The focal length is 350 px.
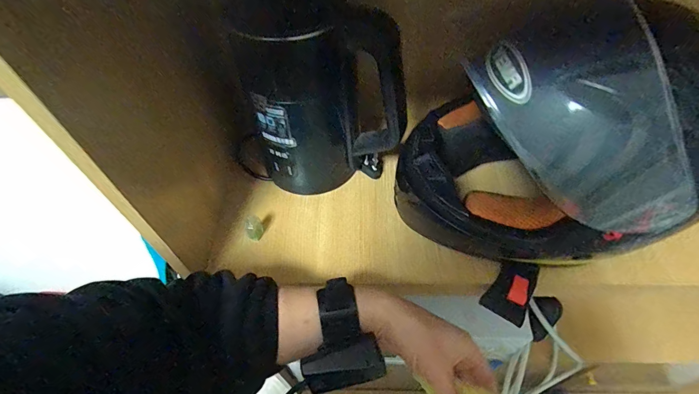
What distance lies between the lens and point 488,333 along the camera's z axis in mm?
554

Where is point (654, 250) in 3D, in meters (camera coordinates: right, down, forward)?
(0.380, 0.067, 0.439)

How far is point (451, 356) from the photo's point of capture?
31.5cm

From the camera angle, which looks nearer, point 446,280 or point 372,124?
point 446,280

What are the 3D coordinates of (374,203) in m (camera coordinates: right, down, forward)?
(0.035, 0.010, 0.493)

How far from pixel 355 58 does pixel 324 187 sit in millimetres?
186

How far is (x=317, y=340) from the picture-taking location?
318mm

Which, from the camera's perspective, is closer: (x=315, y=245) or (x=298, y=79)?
(x=298, y=79)

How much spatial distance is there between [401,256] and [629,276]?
27.1 cm

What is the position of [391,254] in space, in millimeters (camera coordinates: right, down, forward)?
(53, 73, 443)

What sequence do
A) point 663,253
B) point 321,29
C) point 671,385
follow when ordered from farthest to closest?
point 671,385 > point 663,253 > point 321,29

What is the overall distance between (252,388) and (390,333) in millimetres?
145

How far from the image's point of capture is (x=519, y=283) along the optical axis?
1.319 ft

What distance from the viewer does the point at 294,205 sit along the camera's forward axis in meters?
0.497

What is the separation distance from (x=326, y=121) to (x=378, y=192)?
13.1cm

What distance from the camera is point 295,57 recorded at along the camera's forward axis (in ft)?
1.177

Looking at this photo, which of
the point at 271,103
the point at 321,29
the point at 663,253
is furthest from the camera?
the point at 663,253

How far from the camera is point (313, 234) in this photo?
466 mm

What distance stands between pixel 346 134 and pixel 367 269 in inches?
6.92

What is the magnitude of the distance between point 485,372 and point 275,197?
1.101 feet

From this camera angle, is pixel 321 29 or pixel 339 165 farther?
pixel 339 165

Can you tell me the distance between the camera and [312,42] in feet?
1.150

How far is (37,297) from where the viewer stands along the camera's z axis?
239 mm
